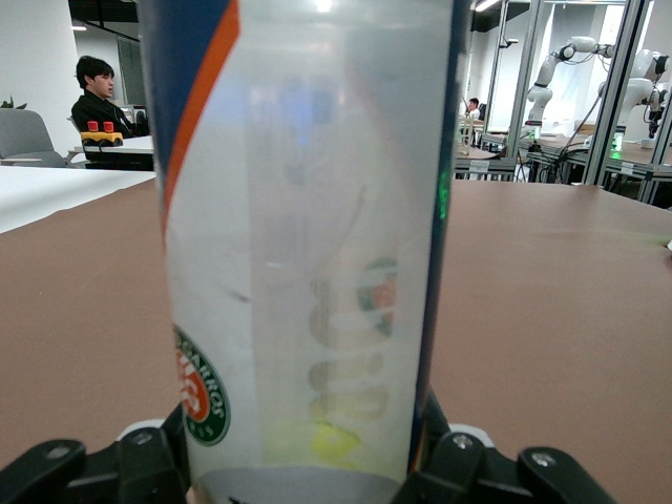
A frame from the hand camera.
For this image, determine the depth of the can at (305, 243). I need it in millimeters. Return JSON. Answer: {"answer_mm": 84}
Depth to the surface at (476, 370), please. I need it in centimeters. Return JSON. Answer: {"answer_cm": 30.7}
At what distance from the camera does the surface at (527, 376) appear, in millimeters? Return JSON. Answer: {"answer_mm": 302}
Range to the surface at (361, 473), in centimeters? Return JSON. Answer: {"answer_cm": 10.0}
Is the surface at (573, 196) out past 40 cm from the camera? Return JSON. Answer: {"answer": true}
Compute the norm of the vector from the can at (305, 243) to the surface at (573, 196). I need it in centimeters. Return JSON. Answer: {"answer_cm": 109.8}
